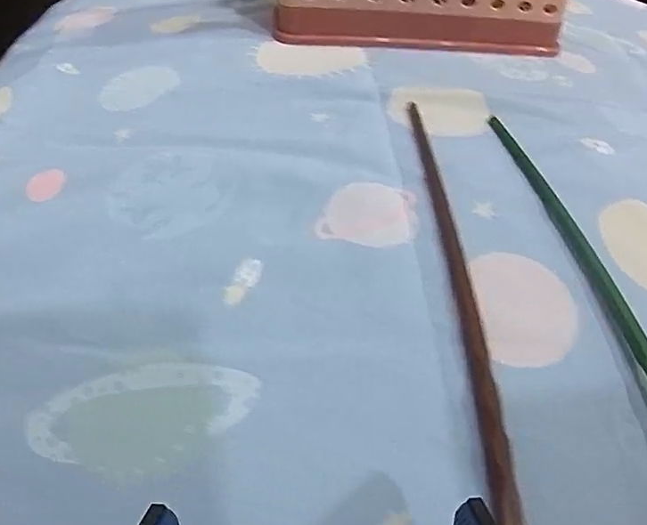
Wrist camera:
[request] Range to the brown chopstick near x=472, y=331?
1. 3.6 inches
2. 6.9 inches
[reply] 2. 6.9 inches
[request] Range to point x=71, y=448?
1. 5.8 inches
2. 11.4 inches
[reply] 1. 5.8 inches
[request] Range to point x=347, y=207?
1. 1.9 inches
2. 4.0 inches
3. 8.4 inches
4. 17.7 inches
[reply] 3. 8.4 inches
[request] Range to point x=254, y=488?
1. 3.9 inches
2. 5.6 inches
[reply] 2. 5.6 inches
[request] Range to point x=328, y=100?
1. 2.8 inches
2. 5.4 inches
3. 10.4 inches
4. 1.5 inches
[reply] 3. 10.4 inches
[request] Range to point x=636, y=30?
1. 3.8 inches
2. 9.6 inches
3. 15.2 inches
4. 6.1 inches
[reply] 3. 15.2 inches
